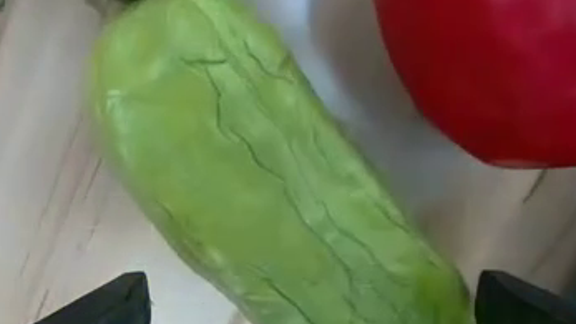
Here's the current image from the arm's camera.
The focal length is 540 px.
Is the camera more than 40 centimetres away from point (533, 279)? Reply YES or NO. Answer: NO
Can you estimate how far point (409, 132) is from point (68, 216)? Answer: Somewhere around 9.2 centimetres.
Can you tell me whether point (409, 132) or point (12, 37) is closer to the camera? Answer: Going with point (12, 37).
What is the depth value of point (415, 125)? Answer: Around 15.0 centimetres.
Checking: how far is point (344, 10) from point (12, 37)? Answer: That's roughly 8.0 centimetres.
